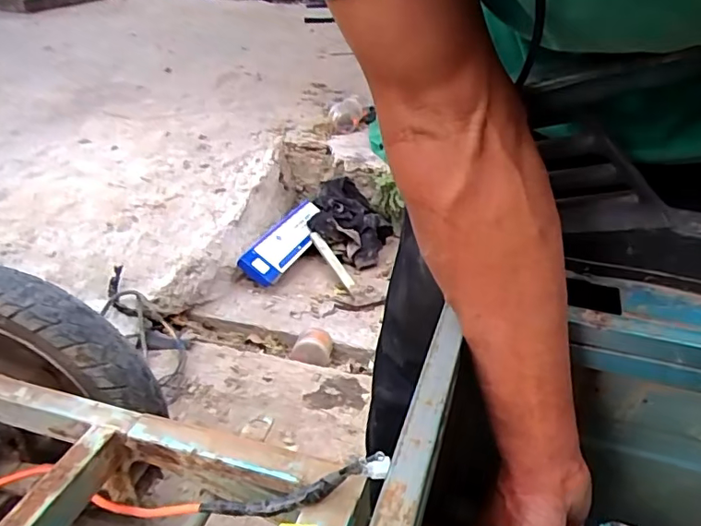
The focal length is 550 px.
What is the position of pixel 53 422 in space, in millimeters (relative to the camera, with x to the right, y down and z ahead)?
(-335, 181, 653)

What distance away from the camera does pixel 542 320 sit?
1.130ft

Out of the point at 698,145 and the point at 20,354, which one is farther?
the point at 20,354

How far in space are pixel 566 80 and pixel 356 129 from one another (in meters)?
1.515

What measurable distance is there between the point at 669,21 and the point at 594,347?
22.8 centimetres

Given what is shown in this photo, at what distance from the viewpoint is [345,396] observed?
111.2 cm

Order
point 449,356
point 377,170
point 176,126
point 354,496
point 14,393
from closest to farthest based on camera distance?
point 449,356
point 354,496
point 14,393
point 377,170
point 176,126

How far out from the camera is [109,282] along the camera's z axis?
4.341 feet

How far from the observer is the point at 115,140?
1.909 meters

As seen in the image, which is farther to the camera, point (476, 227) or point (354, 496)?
point (354, 496)

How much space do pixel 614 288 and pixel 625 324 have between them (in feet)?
0.190

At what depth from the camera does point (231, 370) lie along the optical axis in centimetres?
119.3

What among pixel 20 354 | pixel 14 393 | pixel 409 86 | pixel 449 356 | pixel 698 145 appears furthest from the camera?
pixel 20 354

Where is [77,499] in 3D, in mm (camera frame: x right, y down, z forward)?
(-273, 239, 578)

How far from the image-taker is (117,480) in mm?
658

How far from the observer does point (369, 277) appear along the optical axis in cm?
150.5

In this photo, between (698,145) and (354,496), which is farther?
(354,496)

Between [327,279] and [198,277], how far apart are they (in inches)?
13.25

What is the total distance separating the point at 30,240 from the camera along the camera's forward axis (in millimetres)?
1499

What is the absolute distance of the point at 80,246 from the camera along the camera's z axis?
4.779 ft

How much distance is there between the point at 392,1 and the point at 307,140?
5.245 feet

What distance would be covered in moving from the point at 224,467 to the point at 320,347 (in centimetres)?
64.4

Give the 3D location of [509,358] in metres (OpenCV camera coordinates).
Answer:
(0.104, 0.062, 0.352)
